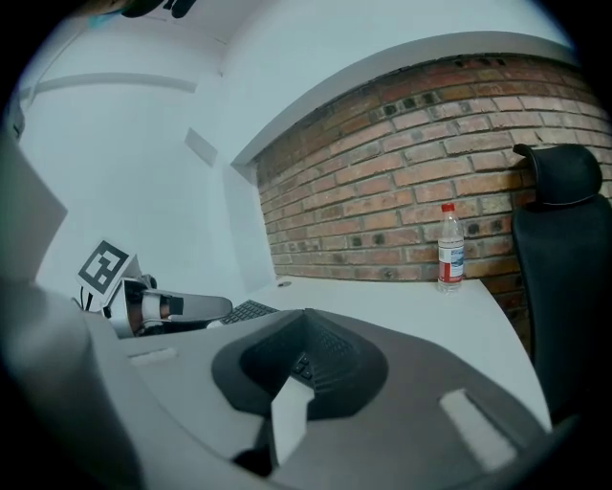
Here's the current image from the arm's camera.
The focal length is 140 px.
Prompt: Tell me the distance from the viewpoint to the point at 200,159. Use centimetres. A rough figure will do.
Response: 70 centimetres

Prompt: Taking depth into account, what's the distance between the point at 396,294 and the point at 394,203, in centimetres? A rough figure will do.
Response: 29 centimetres

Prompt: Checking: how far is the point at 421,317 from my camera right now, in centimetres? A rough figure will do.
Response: 26 centimetres

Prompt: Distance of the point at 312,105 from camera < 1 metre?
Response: yes

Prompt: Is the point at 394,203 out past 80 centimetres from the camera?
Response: no

